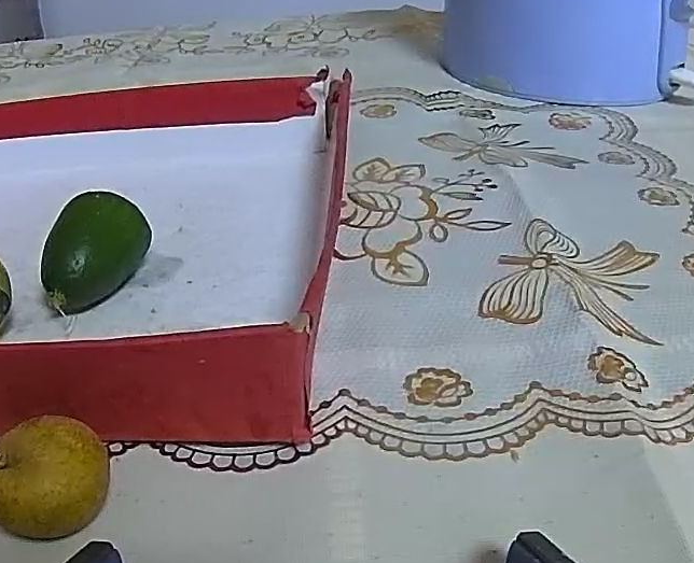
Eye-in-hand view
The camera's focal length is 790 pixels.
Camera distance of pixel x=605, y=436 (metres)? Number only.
0.195
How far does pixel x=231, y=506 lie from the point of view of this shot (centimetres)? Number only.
17.8
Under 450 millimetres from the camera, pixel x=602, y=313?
Yes.
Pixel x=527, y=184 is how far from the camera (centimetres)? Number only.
32.4
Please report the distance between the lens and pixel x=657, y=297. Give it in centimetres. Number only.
25.2
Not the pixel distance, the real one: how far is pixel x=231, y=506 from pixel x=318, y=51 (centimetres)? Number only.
40.6
